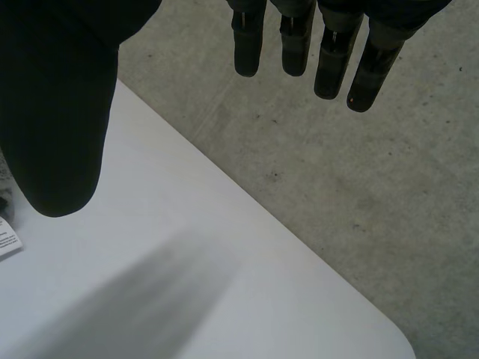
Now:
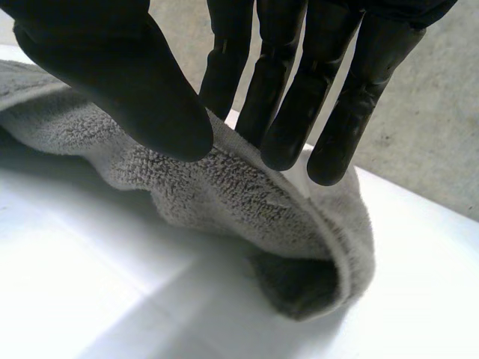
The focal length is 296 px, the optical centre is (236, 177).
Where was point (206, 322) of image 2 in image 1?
out of view
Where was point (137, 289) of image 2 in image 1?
out of view
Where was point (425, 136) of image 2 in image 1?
[304, 182]
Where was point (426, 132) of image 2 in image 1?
[305, 178]
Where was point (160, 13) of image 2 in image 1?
out of view
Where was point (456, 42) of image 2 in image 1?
[342, 113]
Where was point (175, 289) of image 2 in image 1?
out of view
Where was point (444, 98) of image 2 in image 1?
[324, 155]
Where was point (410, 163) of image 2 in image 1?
[288, 201]
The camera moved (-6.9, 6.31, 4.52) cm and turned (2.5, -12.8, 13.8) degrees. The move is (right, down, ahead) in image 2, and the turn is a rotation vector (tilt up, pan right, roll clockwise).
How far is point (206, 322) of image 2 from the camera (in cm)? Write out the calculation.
Same point in image 1: out of view, so can't triangulate
Depth ≈ 17.6 cm
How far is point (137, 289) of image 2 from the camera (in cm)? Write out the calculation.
Same point in image 1: out of view, so can't triangulate
Depth ≈ 18.2 cm
